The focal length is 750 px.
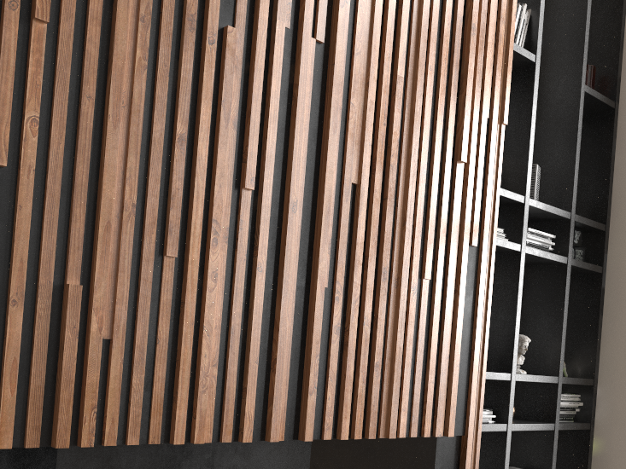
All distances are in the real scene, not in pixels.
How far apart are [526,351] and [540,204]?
3.17ft

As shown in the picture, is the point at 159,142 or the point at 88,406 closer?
the point at 88,406

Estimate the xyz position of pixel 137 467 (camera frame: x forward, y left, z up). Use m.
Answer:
(2.96, 0.72, -0.95)

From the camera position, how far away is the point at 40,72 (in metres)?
2.38

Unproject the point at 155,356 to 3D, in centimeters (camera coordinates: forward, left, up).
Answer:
(257, 55, -42)

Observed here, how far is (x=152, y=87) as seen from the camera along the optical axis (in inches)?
104

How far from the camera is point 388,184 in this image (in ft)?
11.0

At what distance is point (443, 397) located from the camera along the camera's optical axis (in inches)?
139

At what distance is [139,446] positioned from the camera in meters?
2.98

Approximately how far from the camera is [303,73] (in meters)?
3.05

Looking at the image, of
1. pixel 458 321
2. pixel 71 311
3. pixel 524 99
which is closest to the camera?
pixel 71 311

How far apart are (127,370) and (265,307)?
2.02 ft

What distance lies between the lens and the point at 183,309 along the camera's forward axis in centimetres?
263

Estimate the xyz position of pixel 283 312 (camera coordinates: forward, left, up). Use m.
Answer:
(2.91, 0.11, -0.31)

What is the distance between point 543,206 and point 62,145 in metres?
2.98

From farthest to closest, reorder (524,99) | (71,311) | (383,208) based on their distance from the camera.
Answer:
1. (524,99)
2. (383,208)
3. (71,311)

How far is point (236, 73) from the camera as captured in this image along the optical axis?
287 centimetres

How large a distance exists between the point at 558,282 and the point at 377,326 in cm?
187

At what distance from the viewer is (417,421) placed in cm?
341

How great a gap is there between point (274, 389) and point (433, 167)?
4.45ft

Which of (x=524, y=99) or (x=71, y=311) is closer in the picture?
(x=71, y=311)

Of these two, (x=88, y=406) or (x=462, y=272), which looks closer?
(x=88, y=406)

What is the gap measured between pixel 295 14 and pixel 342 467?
2.05 m
